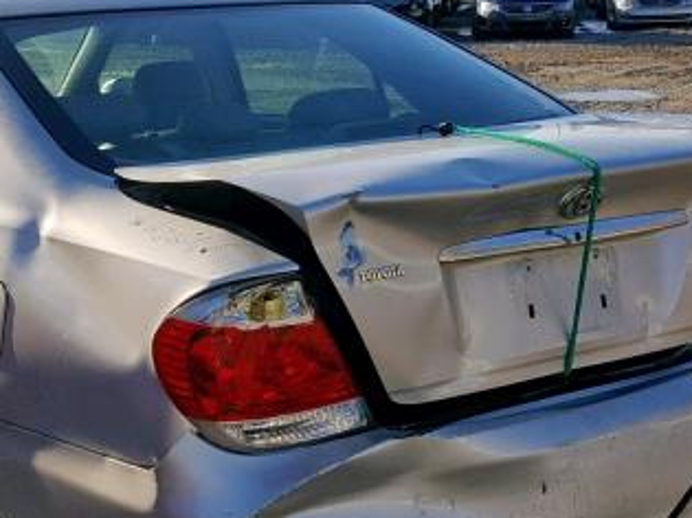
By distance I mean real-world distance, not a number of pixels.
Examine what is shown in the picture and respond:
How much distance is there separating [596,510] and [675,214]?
638 millimetres

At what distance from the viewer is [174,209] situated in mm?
2732

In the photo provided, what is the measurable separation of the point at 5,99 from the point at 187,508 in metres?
1.19

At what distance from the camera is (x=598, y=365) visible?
9.56 ft

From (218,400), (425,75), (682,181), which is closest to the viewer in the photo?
(218,400)

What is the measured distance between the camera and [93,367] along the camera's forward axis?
104 inches

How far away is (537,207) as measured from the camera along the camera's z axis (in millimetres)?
2741

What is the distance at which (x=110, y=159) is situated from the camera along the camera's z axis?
10.1ft

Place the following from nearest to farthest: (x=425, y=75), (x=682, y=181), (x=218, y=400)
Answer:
(x=218, y=400), (x=682, y=181), (x=425, y=75)

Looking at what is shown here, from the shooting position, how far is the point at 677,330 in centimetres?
305

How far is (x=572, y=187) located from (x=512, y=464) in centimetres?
55

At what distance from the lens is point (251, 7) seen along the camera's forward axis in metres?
3.99

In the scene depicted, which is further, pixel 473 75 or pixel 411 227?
pixel 473 75

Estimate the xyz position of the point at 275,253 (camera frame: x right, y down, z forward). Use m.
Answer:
(-0.13, -0.01, 2.56)

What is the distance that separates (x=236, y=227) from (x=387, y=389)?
1.36ft

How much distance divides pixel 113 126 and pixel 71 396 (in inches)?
32.9

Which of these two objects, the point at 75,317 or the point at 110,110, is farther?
the point at 110,110

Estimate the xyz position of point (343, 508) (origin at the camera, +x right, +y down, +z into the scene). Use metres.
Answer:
(0.00, 0.45, 2.52)

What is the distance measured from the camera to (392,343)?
8.52 feet

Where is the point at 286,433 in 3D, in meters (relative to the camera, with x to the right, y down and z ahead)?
(-0.11, 0.32, 2.53)

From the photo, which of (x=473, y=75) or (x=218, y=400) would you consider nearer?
(x=218, y=400)

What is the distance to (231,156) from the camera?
3.21m

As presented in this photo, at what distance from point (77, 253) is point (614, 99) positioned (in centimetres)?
1399
